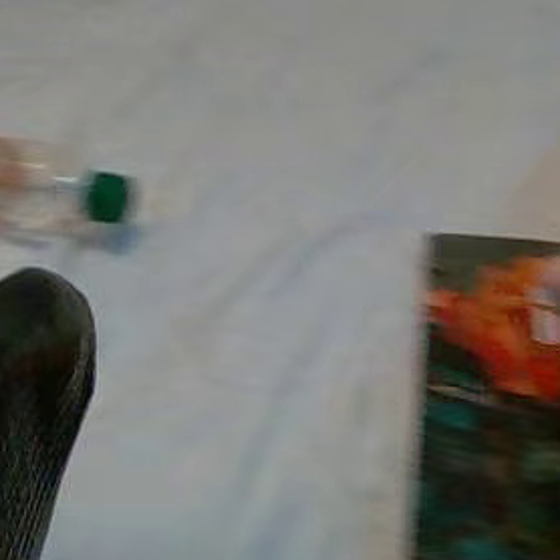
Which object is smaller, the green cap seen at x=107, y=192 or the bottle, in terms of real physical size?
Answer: green cap
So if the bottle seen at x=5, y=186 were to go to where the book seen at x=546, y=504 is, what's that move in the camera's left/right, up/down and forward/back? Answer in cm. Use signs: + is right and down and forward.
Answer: +27.4, +13.2, -19.3
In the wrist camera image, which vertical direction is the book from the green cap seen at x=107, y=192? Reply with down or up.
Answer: down
